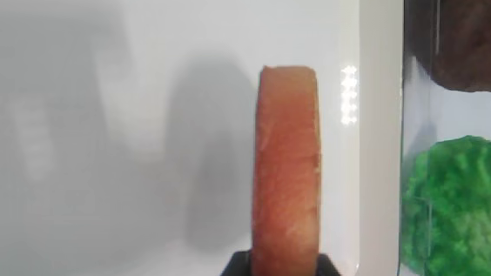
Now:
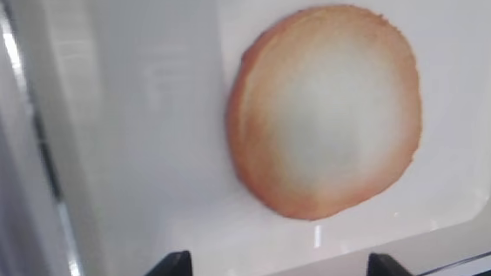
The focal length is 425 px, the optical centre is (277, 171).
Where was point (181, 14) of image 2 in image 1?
out of view
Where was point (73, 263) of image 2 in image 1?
out of view
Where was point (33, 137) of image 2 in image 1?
out of view
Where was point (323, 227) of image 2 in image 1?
out of view
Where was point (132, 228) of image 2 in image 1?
out of view
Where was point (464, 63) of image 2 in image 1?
hidden
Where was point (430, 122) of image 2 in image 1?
hidden
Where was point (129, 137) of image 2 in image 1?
out of view
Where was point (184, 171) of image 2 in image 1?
out of view
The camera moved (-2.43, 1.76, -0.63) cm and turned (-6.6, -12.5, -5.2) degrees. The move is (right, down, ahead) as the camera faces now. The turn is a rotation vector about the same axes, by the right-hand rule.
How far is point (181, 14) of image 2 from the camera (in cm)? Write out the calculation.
In image 1: out of view, so can't triangulate
Estimated depth ≈ 16.5 cm
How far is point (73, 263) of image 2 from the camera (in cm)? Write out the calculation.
In image 1: out of view, so can't triangulate
Estimated depth ≈ 17.7 cm
